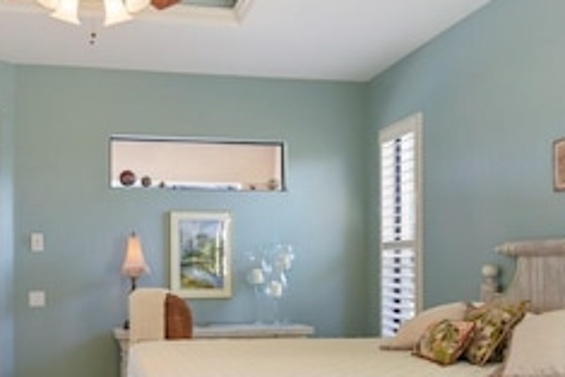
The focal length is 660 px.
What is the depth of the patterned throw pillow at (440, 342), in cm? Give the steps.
Opposite edges: (416, 343), (469, 343)
True size ≈ 23.3 cm
Size in pixels = 469 - 416 = 53 px
Depth = focal length * true size / size in pixels = 660 * 23.3 / 53 = 290.2 cm
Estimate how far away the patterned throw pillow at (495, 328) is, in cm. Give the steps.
Opposite edges: (496, 300), (496, 363)
True size ≈ 27.0 cm
Size in pixels = 363 - 300 = 63 px
Depth = focal length * true size / size in pixels = 660 * 27.0 / 63 = 282.9 cm
